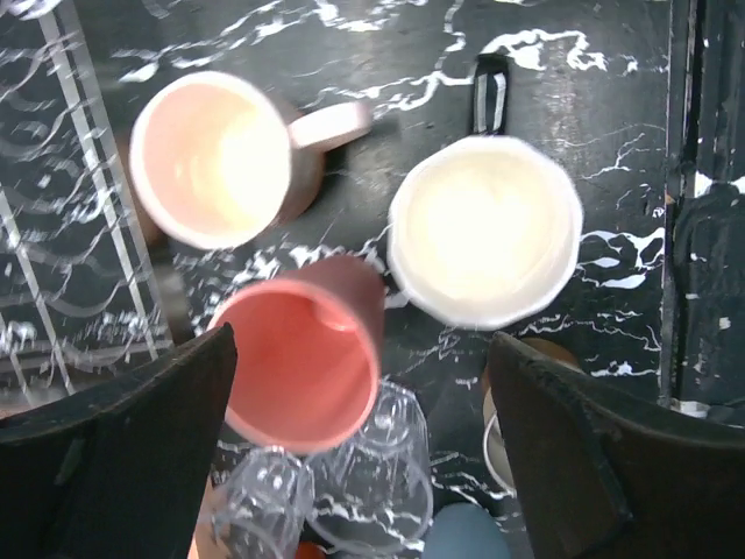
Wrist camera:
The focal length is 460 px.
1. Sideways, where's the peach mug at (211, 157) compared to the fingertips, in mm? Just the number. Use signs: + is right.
-93
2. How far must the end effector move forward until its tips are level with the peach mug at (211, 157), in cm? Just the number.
15.6
